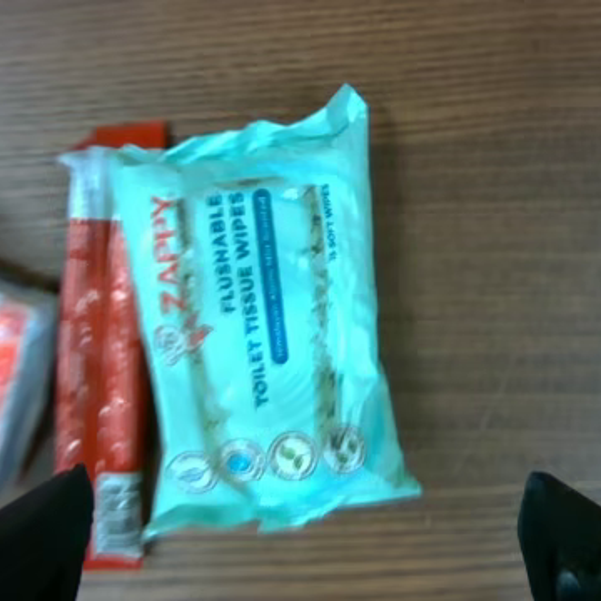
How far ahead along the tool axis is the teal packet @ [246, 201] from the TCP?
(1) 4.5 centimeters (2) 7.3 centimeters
(2)
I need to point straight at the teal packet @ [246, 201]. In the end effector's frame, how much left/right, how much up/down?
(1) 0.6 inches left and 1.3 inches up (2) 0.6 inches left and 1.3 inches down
(1)
